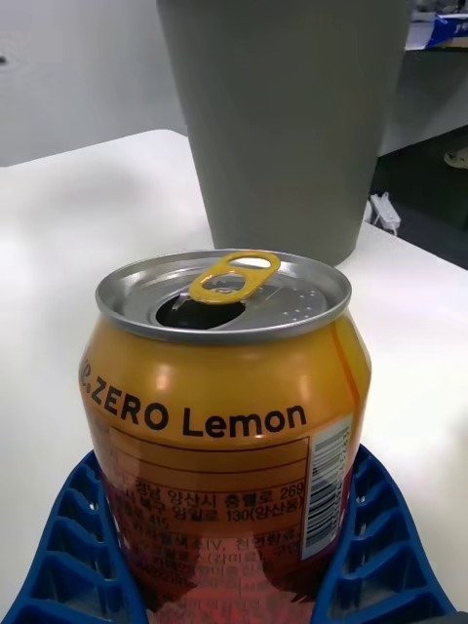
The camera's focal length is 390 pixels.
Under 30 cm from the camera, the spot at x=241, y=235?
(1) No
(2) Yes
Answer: 1
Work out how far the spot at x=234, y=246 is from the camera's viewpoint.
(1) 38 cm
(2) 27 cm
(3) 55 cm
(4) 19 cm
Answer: 1
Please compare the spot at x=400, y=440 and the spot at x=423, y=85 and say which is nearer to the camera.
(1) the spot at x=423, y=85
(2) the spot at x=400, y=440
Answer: 2
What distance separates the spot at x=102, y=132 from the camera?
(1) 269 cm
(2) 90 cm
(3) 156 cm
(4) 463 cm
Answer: 3
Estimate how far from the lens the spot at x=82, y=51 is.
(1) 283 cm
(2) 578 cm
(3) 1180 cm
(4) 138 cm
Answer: 4
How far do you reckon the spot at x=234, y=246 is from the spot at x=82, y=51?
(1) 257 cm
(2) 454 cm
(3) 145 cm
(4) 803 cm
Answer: 3
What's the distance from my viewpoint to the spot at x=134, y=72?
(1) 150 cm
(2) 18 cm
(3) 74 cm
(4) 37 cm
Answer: 1
